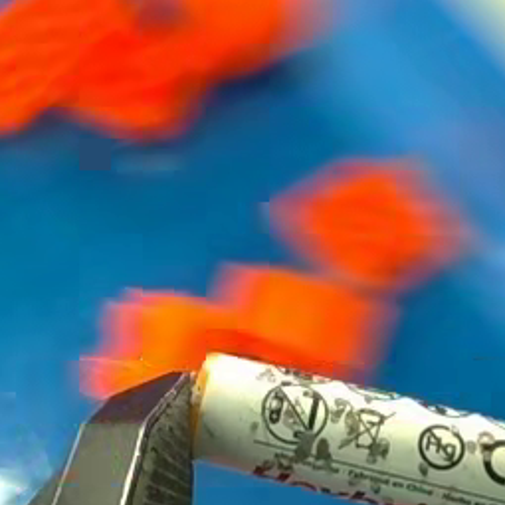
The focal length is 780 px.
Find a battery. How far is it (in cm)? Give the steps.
Pixel: (389, 448)
Edges: (374, 504), (402, 396)
Apparent span = sqrt((402 - 374)^2 + (504 - 396)^2) = 112 px
Physical span ≈ 1.4 cm
Distance = focal length * physical span / apparent span = 780 * 1.4 / 112 = 9.8 cm
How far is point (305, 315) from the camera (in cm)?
17.9
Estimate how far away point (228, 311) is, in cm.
17.9
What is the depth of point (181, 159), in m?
0.213
